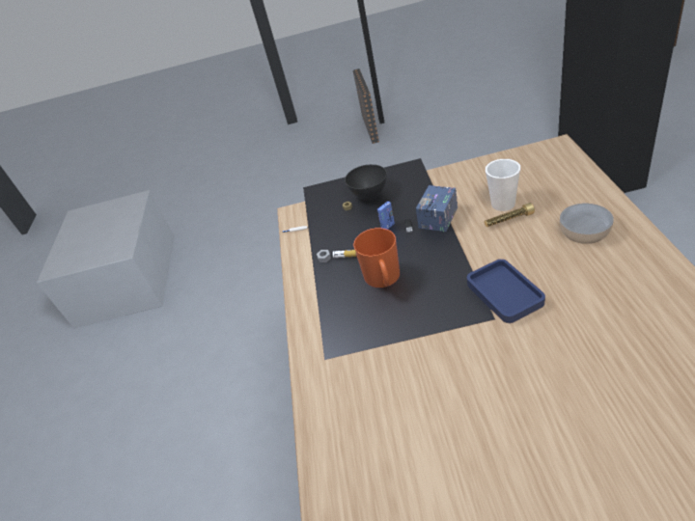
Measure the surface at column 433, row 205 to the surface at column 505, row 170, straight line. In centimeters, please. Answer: 17
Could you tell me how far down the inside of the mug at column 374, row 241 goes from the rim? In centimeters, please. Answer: 8
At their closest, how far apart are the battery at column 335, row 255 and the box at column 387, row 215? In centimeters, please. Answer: 8
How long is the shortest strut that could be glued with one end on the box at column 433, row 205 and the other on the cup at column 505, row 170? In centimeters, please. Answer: 7
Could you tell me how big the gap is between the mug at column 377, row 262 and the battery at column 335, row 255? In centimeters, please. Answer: 4
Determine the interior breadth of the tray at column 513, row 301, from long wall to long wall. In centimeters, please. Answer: 8
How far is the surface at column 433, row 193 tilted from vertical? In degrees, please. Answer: 90
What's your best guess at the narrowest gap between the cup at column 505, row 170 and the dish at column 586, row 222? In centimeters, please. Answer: 10
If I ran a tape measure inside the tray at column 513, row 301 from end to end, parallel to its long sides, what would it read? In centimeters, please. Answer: 12
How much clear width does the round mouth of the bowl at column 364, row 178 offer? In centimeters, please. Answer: 10
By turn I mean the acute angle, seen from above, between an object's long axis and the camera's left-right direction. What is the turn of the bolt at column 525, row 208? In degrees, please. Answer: 15
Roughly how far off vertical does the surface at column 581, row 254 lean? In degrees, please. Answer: 90
